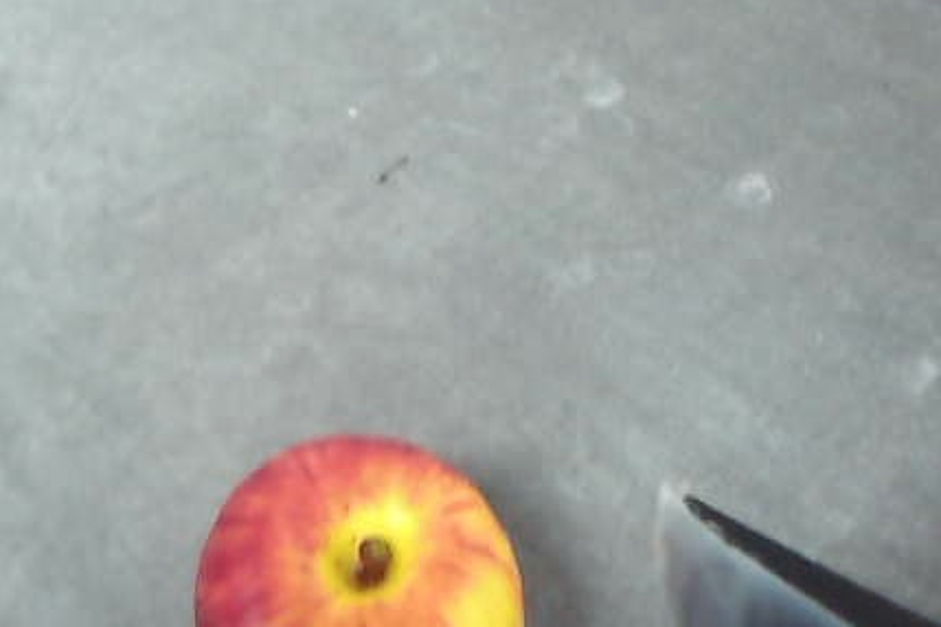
pointing at the apple at 360,603: required horizontal and vertical move
(A) 0.6 centimetres right / 4.8 centimetres up
(B) 0.6 centimetres right / 4.8 centimetres down
=> B
how far do the fingers have to go forward to get to the apple at 360,603
(A) 7.1 centimetres
(B) 4.5 centimetres
=> B
